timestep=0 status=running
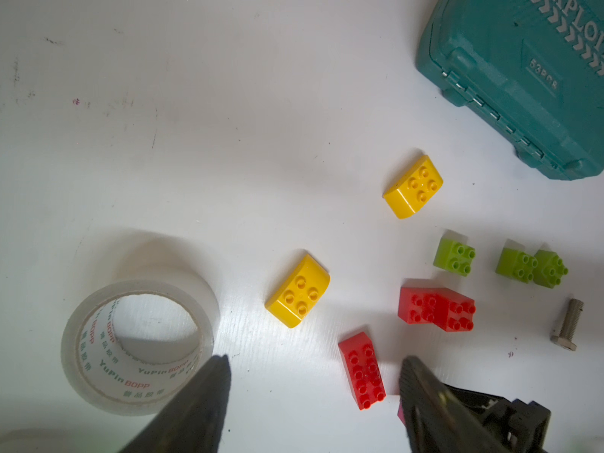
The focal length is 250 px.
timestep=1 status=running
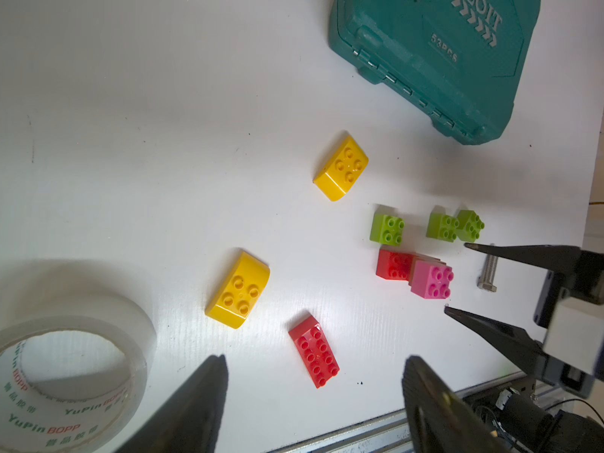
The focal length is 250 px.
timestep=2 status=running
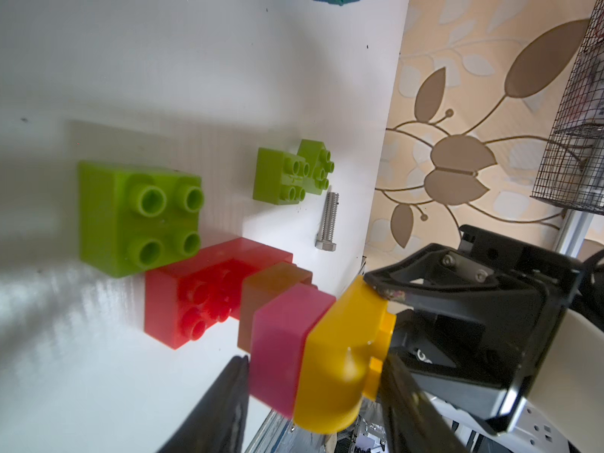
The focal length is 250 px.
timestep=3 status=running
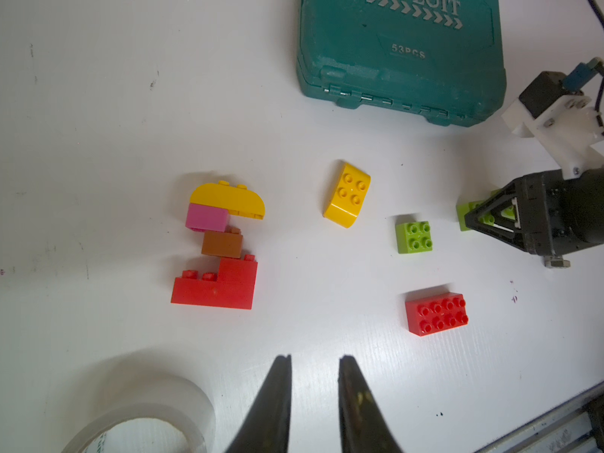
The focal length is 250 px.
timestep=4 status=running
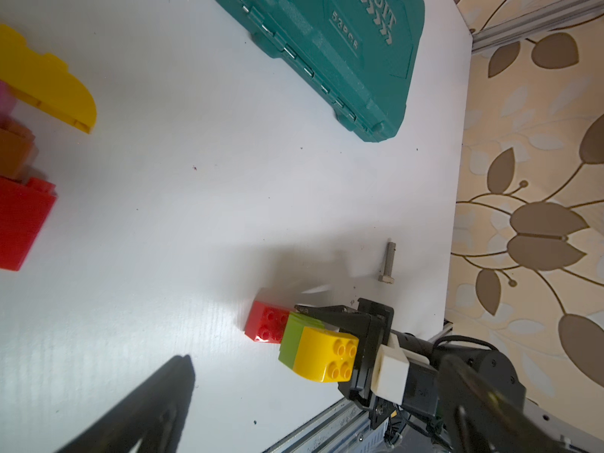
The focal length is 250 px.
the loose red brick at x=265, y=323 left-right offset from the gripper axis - 5 cm left.
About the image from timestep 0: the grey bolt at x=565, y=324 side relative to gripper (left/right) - Right.
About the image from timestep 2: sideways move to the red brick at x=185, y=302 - 5 cm left.
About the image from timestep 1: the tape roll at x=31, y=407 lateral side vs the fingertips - Left.
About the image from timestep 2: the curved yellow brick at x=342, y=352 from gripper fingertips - 2 cm.
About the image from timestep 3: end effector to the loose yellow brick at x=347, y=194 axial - 18 cm.
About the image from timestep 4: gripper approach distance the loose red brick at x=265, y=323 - 12 cm.
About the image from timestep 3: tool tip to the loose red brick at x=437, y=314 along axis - 14 cm.
